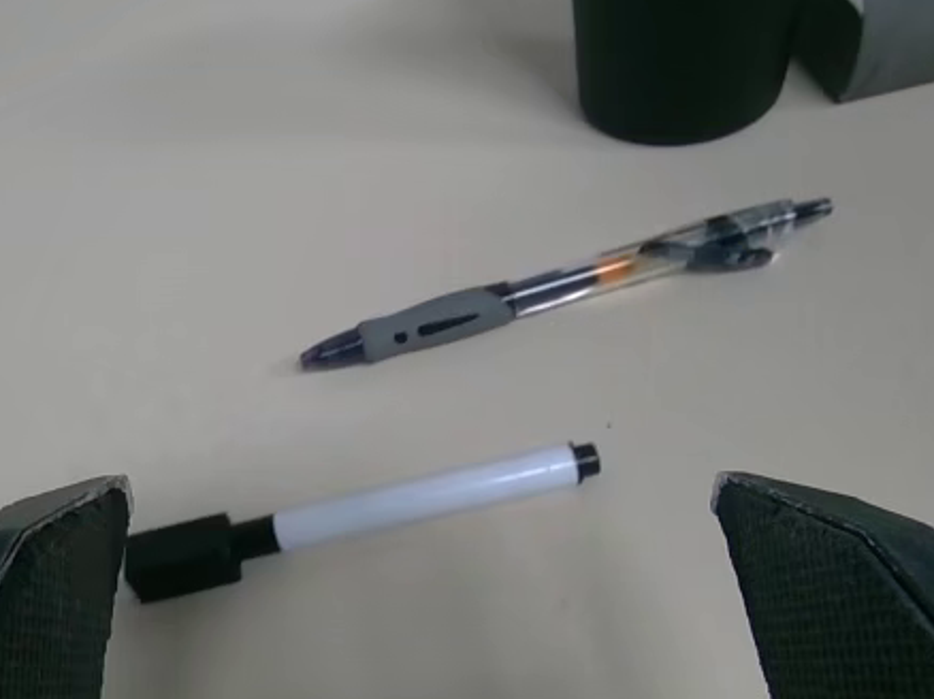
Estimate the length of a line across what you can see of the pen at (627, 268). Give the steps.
Physical span ≈ 13.1 cm
Edge pixels: (310, 348), (817, 221)
Apparent span = √((817 − 310)² + (348 − 221)²) = 523 px
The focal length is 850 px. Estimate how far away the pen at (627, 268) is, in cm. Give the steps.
Distance = focal length × physical span / apparent span = 850 × 13.1 / 523 = 21.3 cm
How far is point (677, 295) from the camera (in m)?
0.205
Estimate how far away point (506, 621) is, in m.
0.156
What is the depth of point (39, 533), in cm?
7.7
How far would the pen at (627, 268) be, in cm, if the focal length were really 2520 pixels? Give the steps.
Distance = focal length × physical span / apparent span = 2520 × 13.1 / 523 = 63.1 cm
